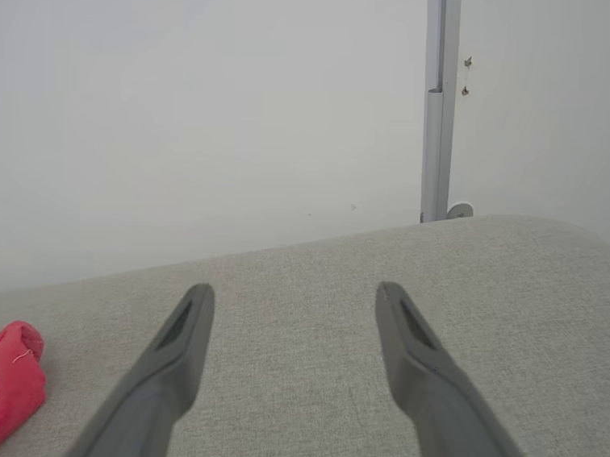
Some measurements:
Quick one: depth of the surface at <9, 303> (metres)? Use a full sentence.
In this image, the depth of the surface at <9, 303> is roughly 0.407 m.
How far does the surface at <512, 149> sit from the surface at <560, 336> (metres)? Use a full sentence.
A string stretched from the surface at <560, 336> to the surface at <512, 149> would measure 0.434 m.
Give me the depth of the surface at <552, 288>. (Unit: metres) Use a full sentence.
The camera sees the surface at <552, 288> at a depth of 0.336 m.
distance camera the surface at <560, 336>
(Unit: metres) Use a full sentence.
Measured from the camera, the surface at <560, 336> is 0.290 m away.
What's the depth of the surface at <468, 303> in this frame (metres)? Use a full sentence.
The surface at <468, 303> is at a depth of 0.326 m.
